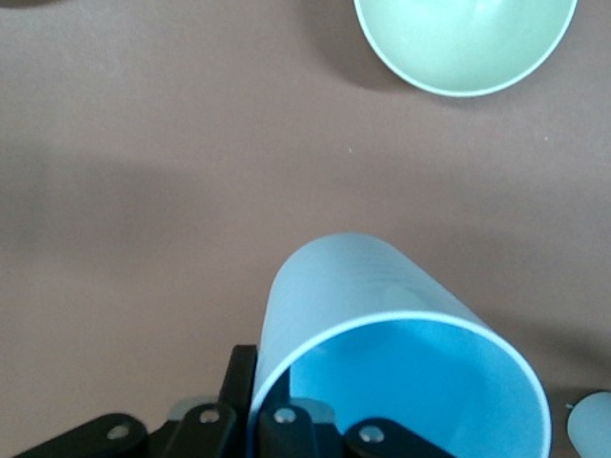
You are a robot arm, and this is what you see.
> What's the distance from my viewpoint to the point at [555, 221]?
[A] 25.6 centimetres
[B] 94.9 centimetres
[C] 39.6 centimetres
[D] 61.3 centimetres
C
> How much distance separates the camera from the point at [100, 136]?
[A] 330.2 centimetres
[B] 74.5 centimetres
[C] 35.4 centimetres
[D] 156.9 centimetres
C
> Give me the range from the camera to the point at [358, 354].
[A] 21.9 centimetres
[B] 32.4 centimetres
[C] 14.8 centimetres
A
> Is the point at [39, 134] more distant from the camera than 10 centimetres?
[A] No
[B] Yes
B
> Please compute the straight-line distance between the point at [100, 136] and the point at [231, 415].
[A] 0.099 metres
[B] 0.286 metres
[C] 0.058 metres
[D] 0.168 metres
B
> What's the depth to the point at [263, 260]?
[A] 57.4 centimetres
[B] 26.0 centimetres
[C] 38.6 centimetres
C
